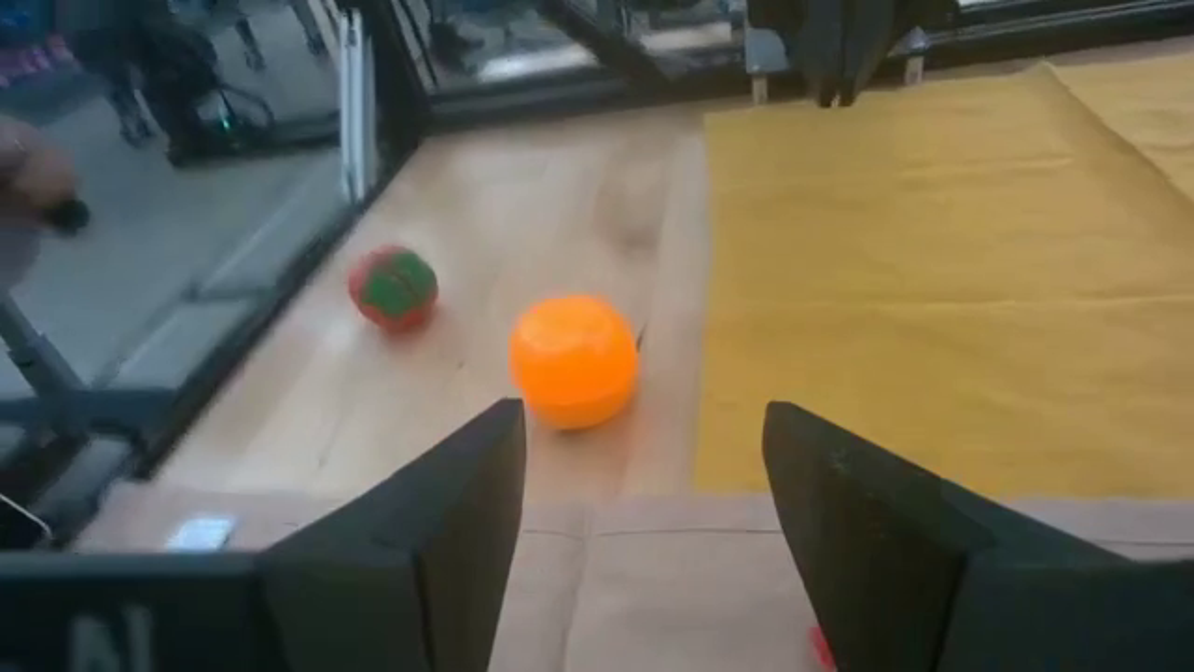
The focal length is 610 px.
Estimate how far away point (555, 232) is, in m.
0.378
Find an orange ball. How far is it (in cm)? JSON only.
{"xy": [573, 353], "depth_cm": 23.6}
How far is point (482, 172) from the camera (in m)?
0.466
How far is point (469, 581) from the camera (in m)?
0.071
